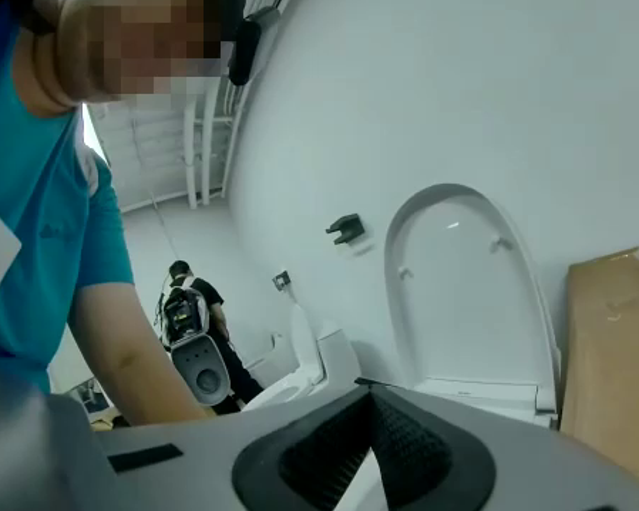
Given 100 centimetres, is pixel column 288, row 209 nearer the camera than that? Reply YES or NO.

NO

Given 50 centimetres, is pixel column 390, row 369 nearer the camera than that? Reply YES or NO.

NO

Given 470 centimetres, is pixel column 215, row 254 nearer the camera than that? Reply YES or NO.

YES

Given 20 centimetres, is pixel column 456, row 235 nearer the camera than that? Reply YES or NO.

NO

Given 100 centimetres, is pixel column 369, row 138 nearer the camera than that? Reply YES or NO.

YES

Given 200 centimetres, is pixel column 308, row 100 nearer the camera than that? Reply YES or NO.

YES

